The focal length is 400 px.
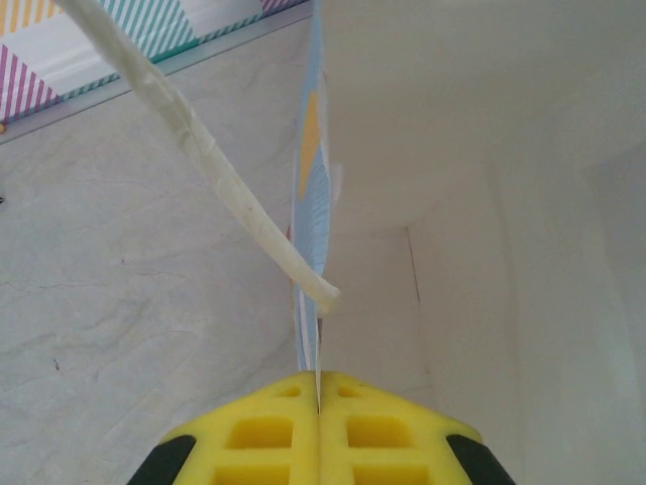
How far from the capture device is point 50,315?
1.275 feet

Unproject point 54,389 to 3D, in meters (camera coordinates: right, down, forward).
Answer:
(-0.249, 0.138, 0.371)

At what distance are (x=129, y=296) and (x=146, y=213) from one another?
86 mm

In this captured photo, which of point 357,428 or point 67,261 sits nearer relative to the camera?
point 357,428

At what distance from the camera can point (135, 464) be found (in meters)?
0.351

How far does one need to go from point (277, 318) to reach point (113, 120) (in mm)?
290

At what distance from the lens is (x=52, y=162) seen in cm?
43.2

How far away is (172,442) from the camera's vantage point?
63mm

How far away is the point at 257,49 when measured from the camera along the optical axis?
45.7cm

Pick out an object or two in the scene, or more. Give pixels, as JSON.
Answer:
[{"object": "twisted paper handle", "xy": [223, 173]}]

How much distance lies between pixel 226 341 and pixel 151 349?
0.072 m

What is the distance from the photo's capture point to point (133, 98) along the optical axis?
1.473ft

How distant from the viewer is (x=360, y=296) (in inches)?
14.58

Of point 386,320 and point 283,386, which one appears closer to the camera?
point 283,386

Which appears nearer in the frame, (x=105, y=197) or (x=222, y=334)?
(x=222, y=334)

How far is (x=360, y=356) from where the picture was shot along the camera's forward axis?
0.363 m

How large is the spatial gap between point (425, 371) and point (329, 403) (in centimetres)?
30.9

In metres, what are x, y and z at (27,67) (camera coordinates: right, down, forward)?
(-0.308, -0.188, 0.417)
